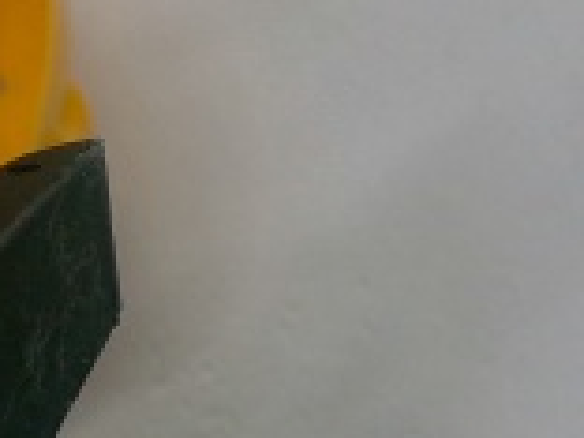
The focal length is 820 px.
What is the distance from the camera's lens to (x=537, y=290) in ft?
0.574

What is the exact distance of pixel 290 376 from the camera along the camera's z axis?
0.166m

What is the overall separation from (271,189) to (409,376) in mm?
52

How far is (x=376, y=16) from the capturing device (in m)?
0.205

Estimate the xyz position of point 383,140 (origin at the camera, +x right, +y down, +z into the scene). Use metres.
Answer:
(0.022, -0.018, 0.190)

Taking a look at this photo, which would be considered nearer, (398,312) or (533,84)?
(398,312)

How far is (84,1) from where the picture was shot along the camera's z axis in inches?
8.04

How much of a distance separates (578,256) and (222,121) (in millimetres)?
87

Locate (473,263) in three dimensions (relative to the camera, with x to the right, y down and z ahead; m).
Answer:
(0.040, 0.010, 0.177)

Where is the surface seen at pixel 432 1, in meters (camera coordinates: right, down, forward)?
(0.037, -0.056, 0.208)

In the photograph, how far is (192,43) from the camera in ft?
0.656

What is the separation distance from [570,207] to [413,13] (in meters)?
0.064

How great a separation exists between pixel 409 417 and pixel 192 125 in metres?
0.082

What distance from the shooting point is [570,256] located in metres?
0.178

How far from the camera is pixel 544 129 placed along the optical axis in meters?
0.192

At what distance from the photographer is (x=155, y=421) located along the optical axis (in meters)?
0.162

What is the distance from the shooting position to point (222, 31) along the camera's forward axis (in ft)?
0.661
